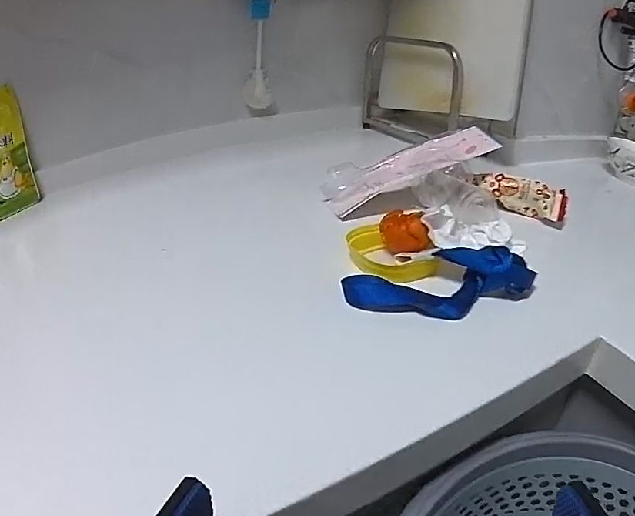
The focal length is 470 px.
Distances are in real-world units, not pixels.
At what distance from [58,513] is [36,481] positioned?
0.088ft

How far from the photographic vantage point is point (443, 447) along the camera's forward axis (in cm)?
23.8

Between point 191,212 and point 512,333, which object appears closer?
point 512,333

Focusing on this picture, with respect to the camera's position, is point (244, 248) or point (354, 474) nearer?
point (354, 474)

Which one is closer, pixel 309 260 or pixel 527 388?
pixel 527 388

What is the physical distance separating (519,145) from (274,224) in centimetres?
40.9

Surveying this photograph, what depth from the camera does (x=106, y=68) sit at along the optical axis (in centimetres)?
58.3

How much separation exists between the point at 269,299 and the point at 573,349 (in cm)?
21.4

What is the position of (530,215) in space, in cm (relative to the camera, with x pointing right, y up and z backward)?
(22.5, 5.3, -47.1)

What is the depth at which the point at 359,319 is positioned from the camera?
31.1 centimetres

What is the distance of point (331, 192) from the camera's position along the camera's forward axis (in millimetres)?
462

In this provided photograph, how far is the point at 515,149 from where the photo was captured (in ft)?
2.112

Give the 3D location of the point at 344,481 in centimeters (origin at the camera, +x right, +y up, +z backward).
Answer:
(1.1, -10.3, -20.2)

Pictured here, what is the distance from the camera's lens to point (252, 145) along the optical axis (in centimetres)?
72.4

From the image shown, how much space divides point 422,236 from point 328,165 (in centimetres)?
28.6

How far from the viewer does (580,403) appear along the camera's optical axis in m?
0.337

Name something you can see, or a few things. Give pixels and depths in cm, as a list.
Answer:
- crumpled white paper (472,229): 34.9 cm
- blue ribbon (420,300): 31.3 cm
- snack wrapper (526,195): 45.6 cm
- white table (137,333): 30.6 cm
- long pink packet (422,164): 45.5 cm
- orange peel (406,230): 36.0 cm

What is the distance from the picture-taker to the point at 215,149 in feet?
2.328
